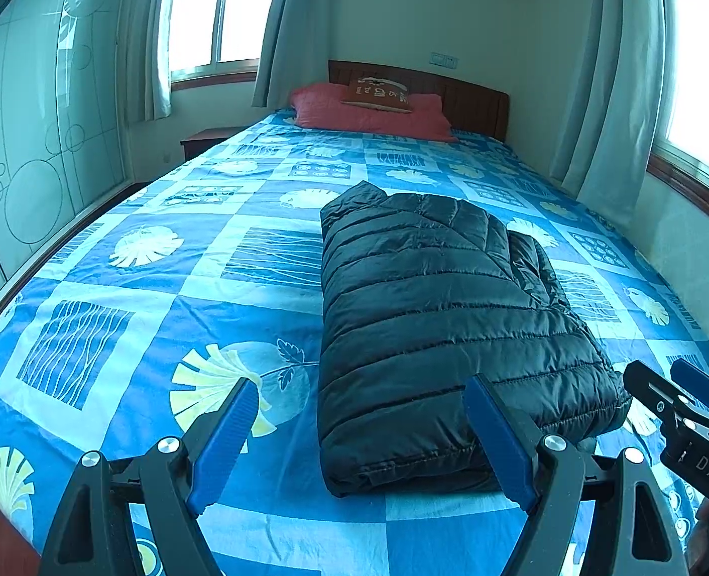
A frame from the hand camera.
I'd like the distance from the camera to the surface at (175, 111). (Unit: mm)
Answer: Estimated at 1650 mm.
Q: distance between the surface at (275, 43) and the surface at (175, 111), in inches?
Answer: My estimate is 34.7 in.
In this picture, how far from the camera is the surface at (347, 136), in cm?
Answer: The depth is 121.2 cm.
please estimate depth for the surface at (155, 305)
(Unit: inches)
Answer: 12.5 in or so.
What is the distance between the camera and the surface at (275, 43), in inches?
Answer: The surface at (275, 43) sits about 52.8 in away.
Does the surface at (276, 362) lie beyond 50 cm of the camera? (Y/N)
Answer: N
